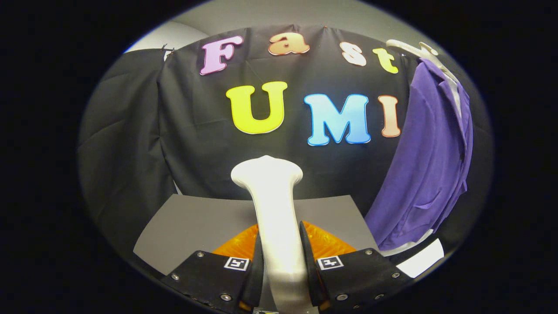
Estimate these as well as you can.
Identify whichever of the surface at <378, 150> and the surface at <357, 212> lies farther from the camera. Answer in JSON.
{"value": "surface at <378, 150>"}
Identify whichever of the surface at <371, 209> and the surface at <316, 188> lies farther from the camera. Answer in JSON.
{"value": "surface at <316, 188>"}
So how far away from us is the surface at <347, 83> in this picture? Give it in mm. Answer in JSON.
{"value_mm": 599}
